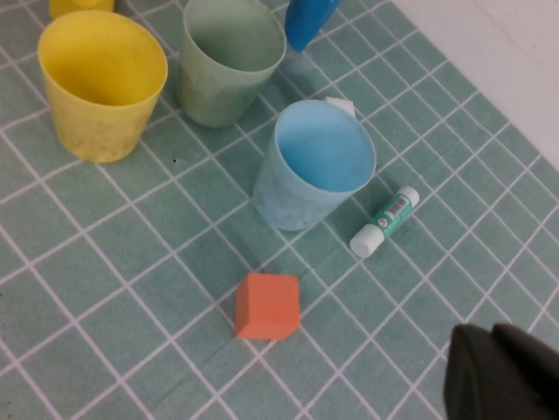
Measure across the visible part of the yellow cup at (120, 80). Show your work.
Actual size ≈ 7.8 cm
Opposite edges: (47, 97), (168, 69)
Size in the image = √((168 - 47)² + (97 - 69)²) = 124 px
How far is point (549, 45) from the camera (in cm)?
52.5
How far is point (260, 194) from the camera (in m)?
0.400
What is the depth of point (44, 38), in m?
0.323
